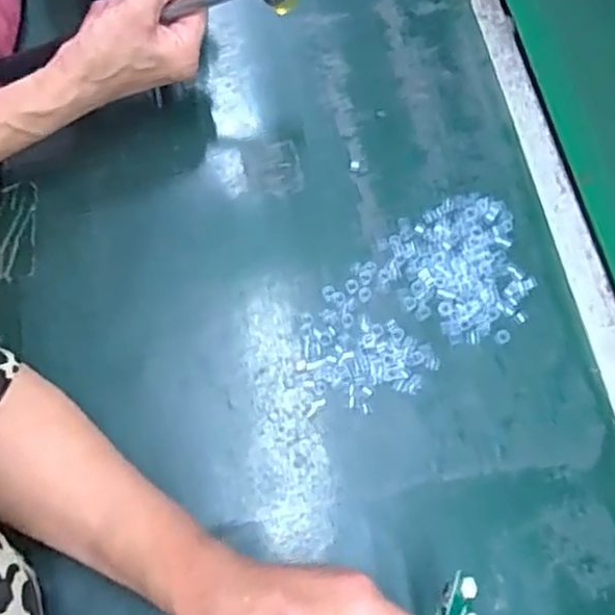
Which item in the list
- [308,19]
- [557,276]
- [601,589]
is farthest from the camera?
[308,19]

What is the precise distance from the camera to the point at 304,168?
1.678 ft

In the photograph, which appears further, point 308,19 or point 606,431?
point 308,19

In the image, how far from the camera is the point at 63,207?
486 millimetres

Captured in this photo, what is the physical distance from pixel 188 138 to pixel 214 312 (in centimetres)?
14.6

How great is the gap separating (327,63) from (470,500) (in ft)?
1.162

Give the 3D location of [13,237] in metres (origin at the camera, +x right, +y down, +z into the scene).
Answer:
(-0.213, -0.051, 0.473)

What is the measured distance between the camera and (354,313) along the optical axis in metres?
0.472

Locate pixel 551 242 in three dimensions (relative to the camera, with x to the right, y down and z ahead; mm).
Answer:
(183, -50, 506)

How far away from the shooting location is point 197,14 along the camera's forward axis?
1.496ft

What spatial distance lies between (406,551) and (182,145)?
0.331 meters

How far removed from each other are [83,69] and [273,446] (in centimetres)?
27.9

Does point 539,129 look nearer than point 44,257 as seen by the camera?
No

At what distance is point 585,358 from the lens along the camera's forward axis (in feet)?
1.565

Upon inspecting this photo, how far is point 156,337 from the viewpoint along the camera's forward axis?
466 mm

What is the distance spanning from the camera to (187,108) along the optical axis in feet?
1.720

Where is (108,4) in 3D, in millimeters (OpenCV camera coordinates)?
(-137, -210, 443)

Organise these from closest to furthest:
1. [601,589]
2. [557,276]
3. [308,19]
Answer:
[601,589], [557,276], [308,19]

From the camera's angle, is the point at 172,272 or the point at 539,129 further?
the point at 539,129

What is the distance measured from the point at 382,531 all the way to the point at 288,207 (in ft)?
0.770

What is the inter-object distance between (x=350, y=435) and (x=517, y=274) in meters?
0.170

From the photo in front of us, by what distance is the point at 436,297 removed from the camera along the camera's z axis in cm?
48.0

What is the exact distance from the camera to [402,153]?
520 mm
